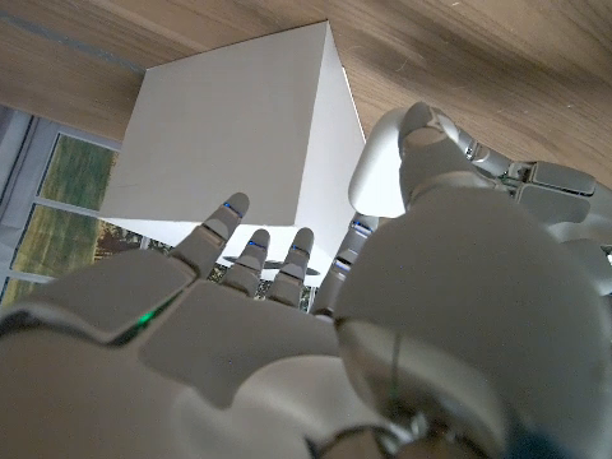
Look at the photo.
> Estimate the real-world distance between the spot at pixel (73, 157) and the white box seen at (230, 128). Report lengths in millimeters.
~473 millimeters
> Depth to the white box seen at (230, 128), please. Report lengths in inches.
~11.0 inches
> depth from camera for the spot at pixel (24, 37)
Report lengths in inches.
~14.1 inches
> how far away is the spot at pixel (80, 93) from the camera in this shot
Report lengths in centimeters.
~44.5 centimeters
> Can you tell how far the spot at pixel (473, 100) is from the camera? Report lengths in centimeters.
~34.7 centimeters
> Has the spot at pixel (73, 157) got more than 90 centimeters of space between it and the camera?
No
